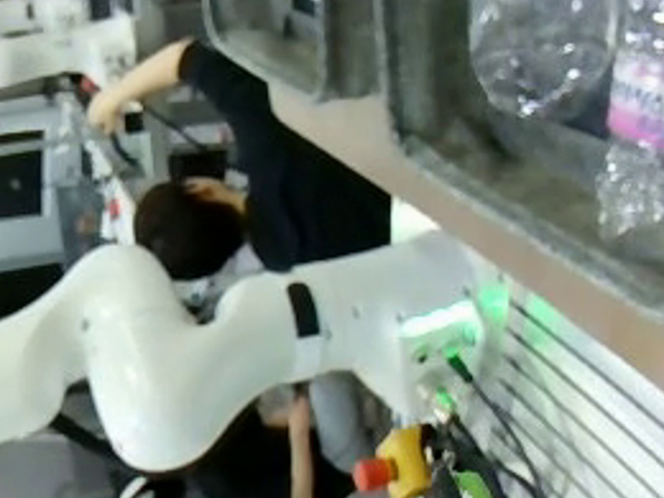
Input: Is point (103, 315) in excess of 200 centimetres from the lens? Reply YES or NO.
Output: NO
Input: camera to point (499, 167) distance pls
Measure in centimetres. Number only.
Output: 57.4
Input: Please tell me the depth of point (62, 172) as seen from the camera. Measure in centimetres. Number only.
Output: 296.0
Input: Please report the distance between the lens and point (517, 483). Measure in centimetres. Number only.
Output: 93.1
Input: What's the distance to point (77, 496) from the camera position, in centimetres? Number only.
Output: 422.8
Input: I want to know how far point (381, 463) is from the camera. Measure in centimetres. Number only.
Output: 108.0
Input: Find the real distance, not the image one, between point (517, 483) and point (103, 315). Measure in centimetres. Number only.
Output: 45.1
Input: Along the viewing direction, how far away is point (151, 144), in centimetres? Number only.
Output: 245.9
